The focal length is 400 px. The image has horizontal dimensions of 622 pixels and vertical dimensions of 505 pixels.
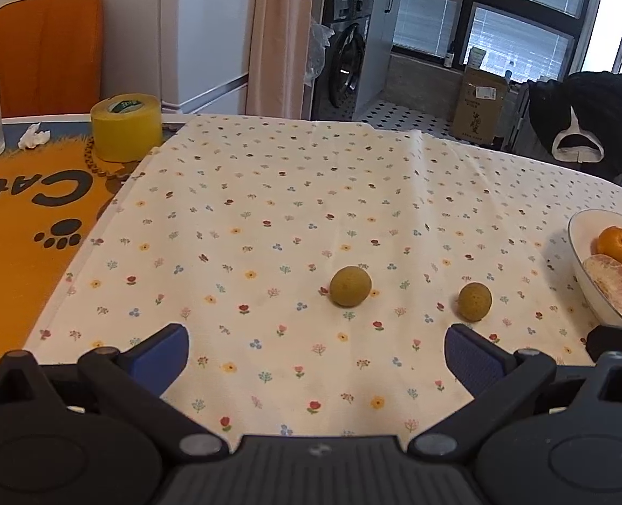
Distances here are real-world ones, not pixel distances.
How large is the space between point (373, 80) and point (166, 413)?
8.377ft

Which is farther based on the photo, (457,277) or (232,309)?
(457,277)

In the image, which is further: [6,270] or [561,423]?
[6,270]

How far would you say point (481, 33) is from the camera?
227.0 centimetres

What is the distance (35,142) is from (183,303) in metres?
0.34

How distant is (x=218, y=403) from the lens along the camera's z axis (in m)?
0.20

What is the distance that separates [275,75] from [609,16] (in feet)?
6.53

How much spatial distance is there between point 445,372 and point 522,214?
0.24 metres

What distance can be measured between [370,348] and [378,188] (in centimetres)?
19.2

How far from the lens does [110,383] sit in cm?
7.8

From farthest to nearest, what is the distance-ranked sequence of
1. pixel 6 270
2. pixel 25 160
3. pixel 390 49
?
1. pixel 390 49
2. pixel 25 160
3. pixel 6 270

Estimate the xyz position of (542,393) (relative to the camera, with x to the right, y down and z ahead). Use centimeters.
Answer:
(5.3, 3.3, 7.8)

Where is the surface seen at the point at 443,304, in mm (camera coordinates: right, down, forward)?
(95, 38, 278)

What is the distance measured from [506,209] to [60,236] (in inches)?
16.88

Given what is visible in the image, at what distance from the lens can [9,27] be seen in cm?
68.9

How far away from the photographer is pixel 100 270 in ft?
0.84

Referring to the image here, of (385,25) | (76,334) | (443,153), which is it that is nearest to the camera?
(76,334)

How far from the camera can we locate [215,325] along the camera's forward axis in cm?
22.7

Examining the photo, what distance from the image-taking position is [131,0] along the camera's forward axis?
716 mm

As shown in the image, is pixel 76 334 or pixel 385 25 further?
pixel 385 25

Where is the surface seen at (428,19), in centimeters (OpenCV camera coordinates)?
(81.2, -161.6, 236.6)

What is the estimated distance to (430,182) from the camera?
1.356ft

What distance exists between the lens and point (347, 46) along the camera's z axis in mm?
1672
